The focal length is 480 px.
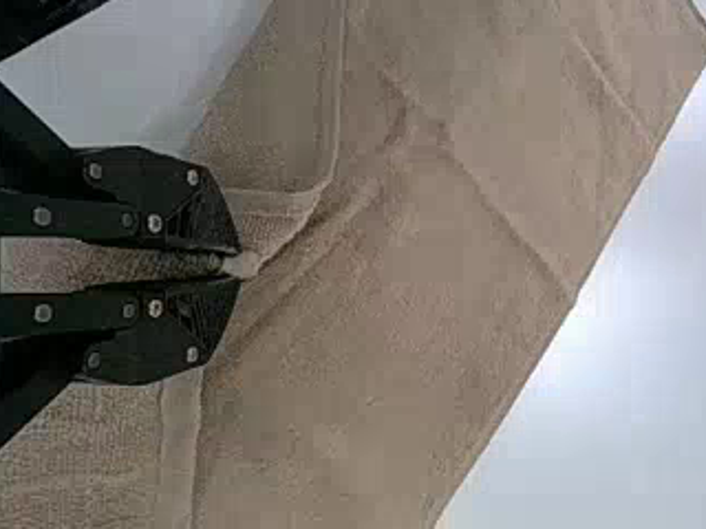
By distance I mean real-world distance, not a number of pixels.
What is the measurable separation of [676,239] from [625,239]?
0.071 metres

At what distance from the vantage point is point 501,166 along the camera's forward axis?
0.341 metres

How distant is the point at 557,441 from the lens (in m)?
0.321

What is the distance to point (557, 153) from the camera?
0.368 metres

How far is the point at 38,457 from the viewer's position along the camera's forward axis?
0.218 m

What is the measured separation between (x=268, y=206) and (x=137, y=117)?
0.273 ft

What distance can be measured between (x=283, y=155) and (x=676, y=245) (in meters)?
0.363

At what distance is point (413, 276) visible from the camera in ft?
0.991

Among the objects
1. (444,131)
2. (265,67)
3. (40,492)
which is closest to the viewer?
(40,492)

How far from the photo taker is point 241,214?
250 mm

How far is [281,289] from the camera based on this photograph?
27.2cm

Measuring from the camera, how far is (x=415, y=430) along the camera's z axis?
0.939 ft

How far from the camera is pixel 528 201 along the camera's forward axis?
34.7 centimetres

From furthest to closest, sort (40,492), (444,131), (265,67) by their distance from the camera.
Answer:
1. (444,131)
2. (265,67)
3. (40,492)

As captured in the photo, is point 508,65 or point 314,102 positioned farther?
point 508,65

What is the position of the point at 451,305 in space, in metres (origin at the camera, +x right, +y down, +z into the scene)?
(0.065, 0.027, 0.309)

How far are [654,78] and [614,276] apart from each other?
215 millimetres

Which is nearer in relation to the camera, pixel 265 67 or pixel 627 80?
pixel 265 67

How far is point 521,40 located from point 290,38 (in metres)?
0.192

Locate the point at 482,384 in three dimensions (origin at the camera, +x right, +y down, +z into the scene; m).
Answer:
(0.085, 0.079, 0.308)

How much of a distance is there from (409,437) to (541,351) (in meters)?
0.118

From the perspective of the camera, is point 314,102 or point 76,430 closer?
point 76,430

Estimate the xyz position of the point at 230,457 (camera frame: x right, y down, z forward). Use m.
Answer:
(-0.061, 0.098, 0.250)
